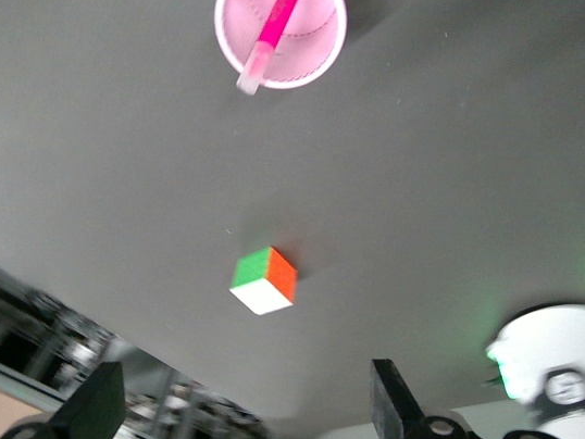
**If I'm the end effector, what's the offset to the pink marker from my fingertips?**
0.1 in right; 7.0 in up; 6.0 in forward

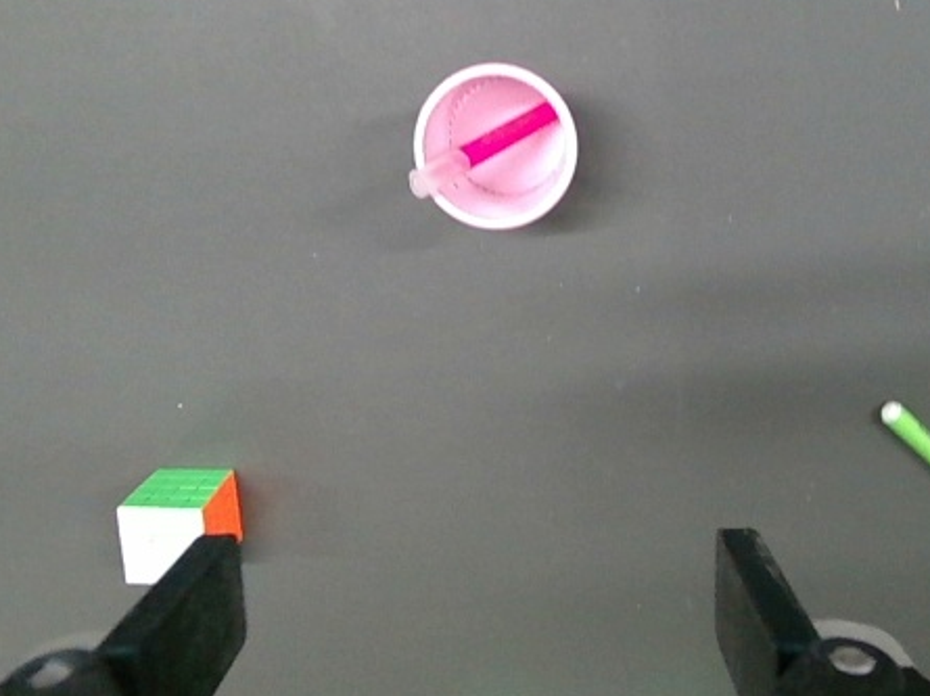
**If I'm the end effector, what's the offset to the pink marker from my fingertips?**
1.3 in left; 4.0 in up; 11.8 in forward

